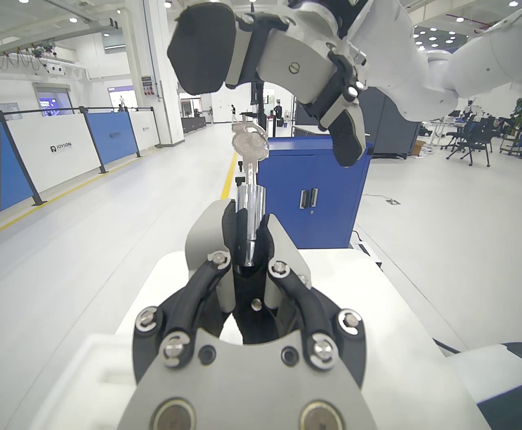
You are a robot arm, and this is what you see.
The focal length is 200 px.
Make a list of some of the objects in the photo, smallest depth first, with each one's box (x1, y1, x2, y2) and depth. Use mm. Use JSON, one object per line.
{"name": "blue metal cabinet", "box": [258, 135, 373, 249], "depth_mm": 1104}
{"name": "white power strip", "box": [349, 241, 382, 268], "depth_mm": 1447}
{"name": "white partition panel", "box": [9, 114, 100, 192], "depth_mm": 2651}
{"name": "blue partition panel", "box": [87, 112, 137, 164], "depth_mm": 3846}
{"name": "gray metal cabinet", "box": [296, 88, 420, 157], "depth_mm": 3998}
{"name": "cardboard box", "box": [412, 140, 426, 156], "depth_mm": 4491}
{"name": "white partition panel", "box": [129, 111, 160, 150], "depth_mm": 4835}

